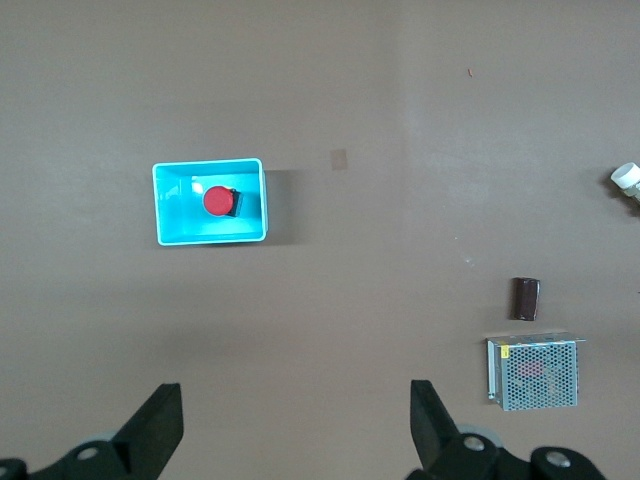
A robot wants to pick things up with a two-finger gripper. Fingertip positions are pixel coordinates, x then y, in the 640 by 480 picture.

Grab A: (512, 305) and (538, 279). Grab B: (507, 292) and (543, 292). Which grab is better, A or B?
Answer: B

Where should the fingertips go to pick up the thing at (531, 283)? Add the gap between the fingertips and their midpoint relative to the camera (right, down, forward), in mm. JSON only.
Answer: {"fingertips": [[522, 326], [533, 272]], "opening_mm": 83, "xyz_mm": [308, 83, 580]}

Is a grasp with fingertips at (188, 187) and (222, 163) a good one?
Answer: No

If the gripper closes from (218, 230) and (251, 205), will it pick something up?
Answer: No

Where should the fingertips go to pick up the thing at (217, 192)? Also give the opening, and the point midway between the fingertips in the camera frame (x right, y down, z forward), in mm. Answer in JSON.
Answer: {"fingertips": [[220, 222], [226, 179]], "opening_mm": 60, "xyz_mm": [-136, -59, 528]}

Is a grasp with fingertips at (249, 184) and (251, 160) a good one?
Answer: No

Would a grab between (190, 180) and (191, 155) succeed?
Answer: Yes

